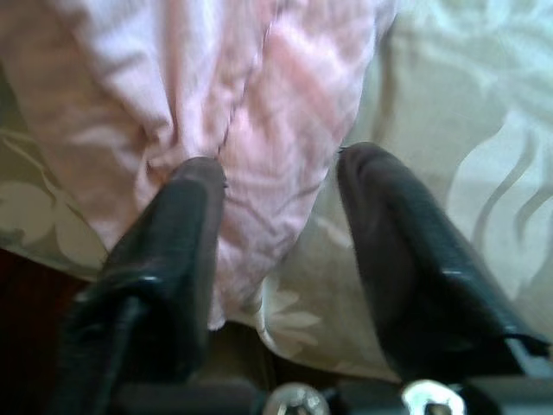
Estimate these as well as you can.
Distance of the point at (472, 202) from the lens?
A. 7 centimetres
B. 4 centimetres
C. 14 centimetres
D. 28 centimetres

C.

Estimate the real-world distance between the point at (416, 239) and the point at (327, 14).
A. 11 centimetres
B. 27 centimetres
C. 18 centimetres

A.

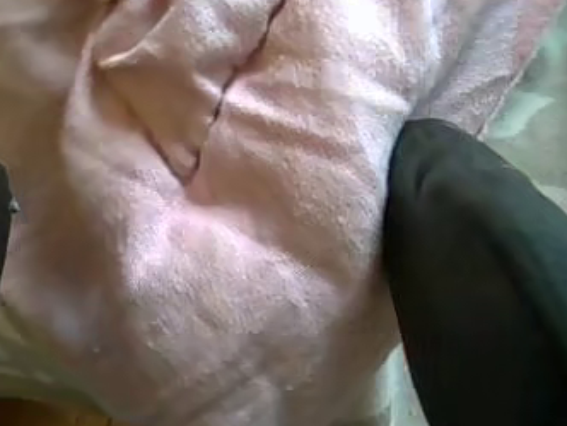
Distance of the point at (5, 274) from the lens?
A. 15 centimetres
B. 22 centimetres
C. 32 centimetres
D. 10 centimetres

D.

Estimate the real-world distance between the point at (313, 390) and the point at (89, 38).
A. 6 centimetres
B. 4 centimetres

A.

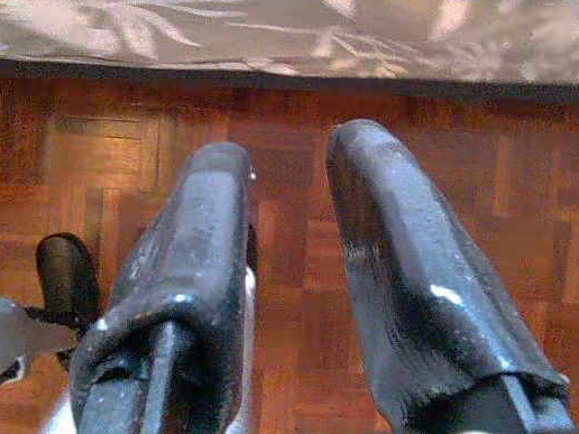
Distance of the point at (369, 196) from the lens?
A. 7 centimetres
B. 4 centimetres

A.

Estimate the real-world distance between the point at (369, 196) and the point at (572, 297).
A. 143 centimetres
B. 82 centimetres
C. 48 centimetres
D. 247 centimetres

B.

